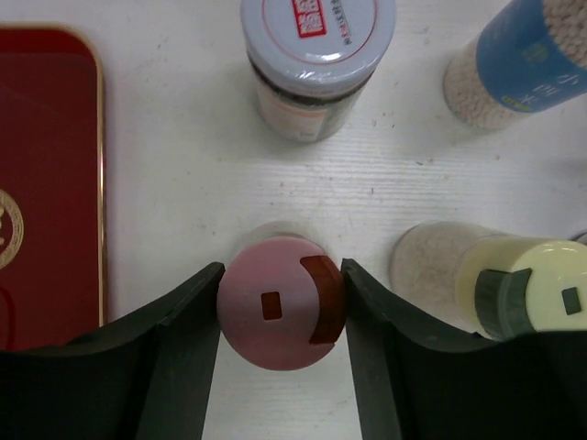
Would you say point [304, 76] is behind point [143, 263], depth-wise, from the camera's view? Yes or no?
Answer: no
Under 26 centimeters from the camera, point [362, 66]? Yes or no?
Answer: yes
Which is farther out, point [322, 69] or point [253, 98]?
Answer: point [253, 98]
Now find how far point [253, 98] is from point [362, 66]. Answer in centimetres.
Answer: about 10.7 centimeters
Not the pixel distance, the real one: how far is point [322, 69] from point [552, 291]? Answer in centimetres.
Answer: about 11.8 centimeters
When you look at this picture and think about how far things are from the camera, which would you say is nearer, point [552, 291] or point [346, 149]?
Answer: point [552, 291]
